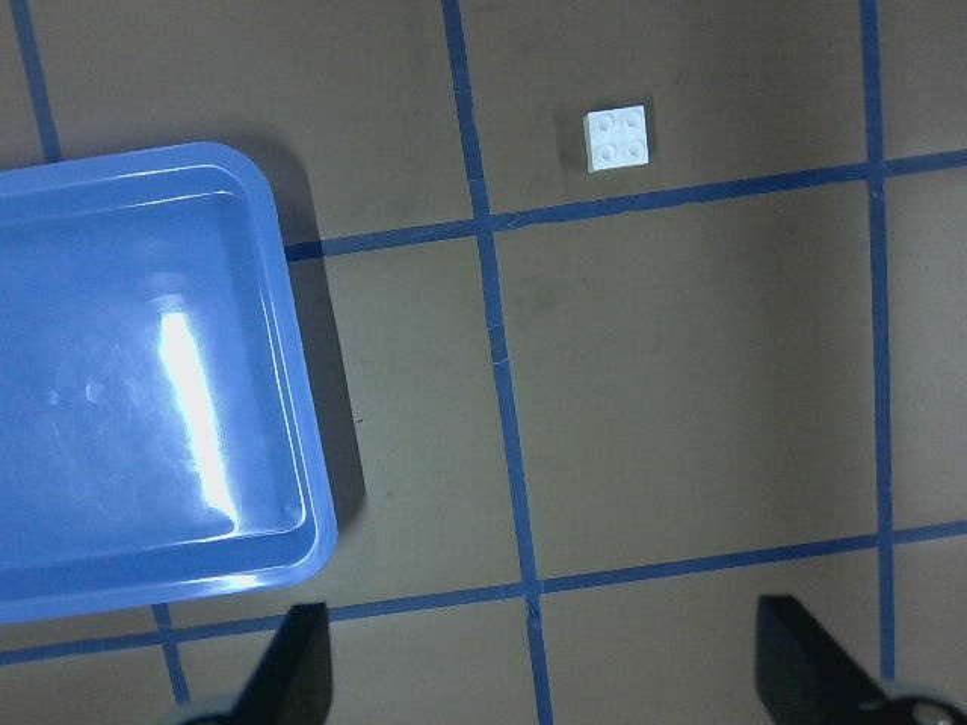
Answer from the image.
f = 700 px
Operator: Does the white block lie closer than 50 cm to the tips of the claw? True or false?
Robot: True
